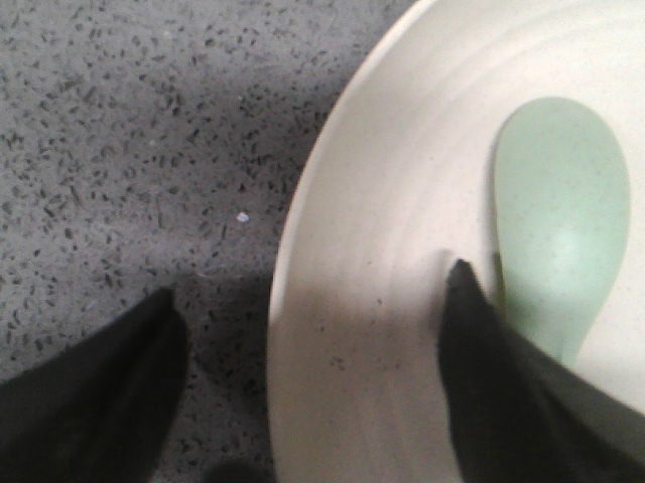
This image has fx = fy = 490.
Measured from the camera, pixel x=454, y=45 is 124 mm away.
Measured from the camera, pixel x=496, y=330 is 95 mm away.
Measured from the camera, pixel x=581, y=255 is 131 mm away.
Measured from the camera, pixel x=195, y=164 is 137 mm away.
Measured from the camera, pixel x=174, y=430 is 130 mm away.
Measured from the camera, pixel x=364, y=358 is 130 mm away.
